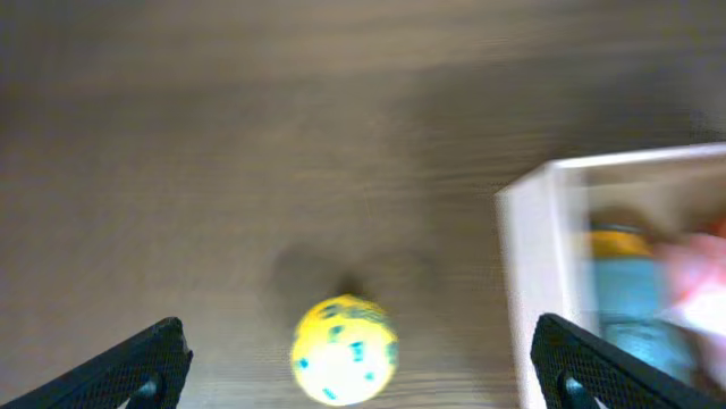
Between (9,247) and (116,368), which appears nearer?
(116,368)

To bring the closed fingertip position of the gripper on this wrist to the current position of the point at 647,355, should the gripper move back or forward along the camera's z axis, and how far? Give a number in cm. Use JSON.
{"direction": "forward", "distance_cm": 9.3}

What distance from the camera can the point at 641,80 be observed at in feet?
0.914

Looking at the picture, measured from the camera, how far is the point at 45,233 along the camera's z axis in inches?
12.76

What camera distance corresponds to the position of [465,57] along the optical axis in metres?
0.298

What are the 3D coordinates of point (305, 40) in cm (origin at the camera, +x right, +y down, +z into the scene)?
(-5.2, -14.3, 31.8)

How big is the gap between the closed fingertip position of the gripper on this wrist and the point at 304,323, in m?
0.157

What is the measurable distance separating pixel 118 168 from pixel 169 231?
0.077 metres

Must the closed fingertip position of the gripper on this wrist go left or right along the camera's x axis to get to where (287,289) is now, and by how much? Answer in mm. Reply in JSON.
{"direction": "left", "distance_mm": 60}

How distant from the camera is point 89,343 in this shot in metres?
0.306

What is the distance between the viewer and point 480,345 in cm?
26.8

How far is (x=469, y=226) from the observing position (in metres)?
0.280

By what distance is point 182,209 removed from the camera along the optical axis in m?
0.311

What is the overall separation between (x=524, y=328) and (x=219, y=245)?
0.791ft

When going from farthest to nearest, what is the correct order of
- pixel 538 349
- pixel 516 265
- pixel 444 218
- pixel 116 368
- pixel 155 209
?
pixel 155 209, pixel 444 218, pixel 516 265, pixel 538 349, pixel 116 368

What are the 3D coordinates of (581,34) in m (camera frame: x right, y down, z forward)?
(0.171, -0.135, 0.289)

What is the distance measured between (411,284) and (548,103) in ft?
0.577

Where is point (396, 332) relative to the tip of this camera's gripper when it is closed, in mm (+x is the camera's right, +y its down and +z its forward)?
(24, 61, 181)

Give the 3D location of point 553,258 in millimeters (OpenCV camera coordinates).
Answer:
(94, 26, 184)

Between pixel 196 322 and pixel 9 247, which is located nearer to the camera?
pixel 196 322

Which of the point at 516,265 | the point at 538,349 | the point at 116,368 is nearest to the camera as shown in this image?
the point at 116,368

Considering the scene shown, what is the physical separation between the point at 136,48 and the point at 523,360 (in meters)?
0.420

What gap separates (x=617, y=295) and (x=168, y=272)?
0.319 meters

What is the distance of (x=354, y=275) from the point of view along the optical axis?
286 millimetres

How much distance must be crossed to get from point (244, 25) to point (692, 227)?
0.390 m

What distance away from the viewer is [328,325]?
22.9cm

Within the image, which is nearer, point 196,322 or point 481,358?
point 481,358
